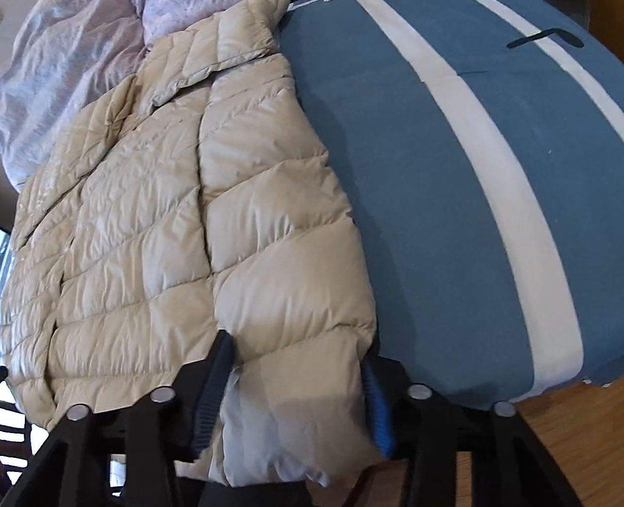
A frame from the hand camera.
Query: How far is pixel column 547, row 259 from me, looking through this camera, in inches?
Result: 4.2 inches.
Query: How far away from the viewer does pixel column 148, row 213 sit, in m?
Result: 0.172 meters.
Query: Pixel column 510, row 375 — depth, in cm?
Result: 9.5 centimeters.
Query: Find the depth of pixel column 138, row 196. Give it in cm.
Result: 18.2 centimeters.
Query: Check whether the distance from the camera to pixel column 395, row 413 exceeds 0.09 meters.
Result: No.
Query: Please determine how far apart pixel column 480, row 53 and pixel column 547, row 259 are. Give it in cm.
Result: 17.2 centimeters.
